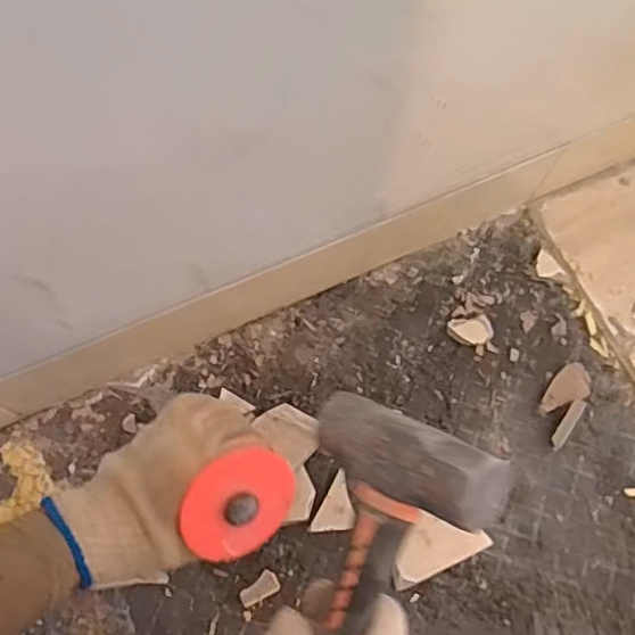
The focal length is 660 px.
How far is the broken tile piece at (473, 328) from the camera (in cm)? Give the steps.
Edge pixels: (447, 333), (492, 327)
Actual size ≈ 4.2 cm
Size in pixels = √((492 − 447)² + (333 − 327)²) = 45 px
Distance = focal length × actual size ÷ size in pixels = 660 × 4.2 ÷ 45 = 61.6 cm
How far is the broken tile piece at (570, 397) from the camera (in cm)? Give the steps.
Edge pixels: (589, 375), (550, 443)
Actual size ≈ 6.9 cm
Size in pixels = √((589 − 550)² + (443 − 375)²) = 78 px
Distance = focal length × actual size ÷ size in pixels = 660 × 6.9 ÷ 78 = 58.4 cm
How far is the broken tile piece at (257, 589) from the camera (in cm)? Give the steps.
Edge pixels: (240, 601), (277, 577)
Actual size ≈ 3.5 cm
Size in pixels = √((277 − 240)² + (601 − 577)²) = 44 px
Distance = focal length × actual size ÷ size in pixels = 660 × 3.5 ÷ 44 = 52.5 cm
